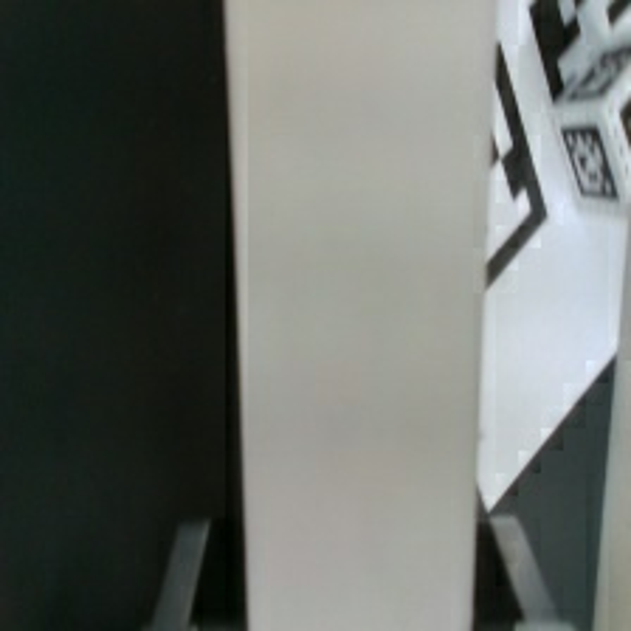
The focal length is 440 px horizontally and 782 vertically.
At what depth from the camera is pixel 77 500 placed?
170 mm

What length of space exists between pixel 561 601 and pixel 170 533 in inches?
7.10

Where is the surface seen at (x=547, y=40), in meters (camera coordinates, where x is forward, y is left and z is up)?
(0.183, -0.093, 0.062)

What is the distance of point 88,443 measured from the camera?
0.169 m

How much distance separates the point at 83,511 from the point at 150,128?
86 millimetres

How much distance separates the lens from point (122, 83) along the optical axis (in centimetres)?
15.8

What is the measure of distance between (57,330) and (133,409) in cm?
3.1

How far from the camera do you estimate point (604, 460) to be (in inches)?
8.21

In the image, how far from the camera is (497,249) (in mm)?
188

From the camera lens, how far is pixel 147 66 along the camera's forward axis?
0.521 feet

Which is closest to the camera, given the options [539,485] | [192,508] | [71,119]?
[71,119]

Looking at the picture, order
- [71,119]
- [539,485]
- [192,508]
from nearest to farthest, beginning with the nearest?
[71,119] → [192,508] → [539,485]

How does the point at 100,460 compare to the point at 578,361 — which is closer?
the point at 100,460

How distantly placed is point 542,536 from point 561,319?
0.189 feet

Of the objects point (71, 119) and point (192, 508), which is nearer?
point (71, 119)

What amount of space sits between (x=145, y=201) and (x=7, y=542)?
0.294 ft

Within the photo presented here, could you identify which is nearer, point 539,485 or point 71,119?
point 71,119

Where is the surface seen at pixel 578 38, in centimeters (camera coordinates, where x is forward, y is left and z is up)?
(18.5, -10.7, 6.4)

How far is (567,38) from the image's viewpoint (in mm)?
184

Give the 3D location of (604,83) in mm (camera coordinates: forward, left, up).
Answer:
(167, -106, 48)

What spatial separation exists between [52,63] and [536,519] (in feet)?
0.733

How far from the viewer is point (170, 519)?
0.580 feet

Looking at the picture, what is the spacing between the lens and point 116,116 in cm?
15.9
